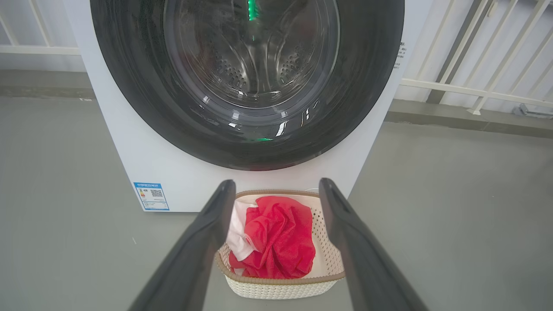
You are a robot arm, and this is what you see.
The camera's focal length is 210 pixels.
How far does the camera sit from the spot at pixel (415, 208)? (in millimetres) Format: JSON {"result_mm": 790}
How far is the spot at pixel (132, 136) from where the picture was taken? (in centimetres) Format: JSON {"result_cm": 45.8}
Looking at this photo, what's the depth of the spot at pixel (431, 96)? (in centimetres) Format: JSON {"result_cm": 152.5}
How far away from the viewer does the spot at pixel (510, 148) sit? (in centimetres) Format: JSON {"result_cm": 130.7}
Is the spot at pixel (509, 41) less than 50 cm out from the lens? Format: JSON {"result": false}
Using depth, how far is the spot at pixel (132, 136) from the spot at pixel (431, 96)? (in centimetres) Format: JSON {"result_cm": 185.0}
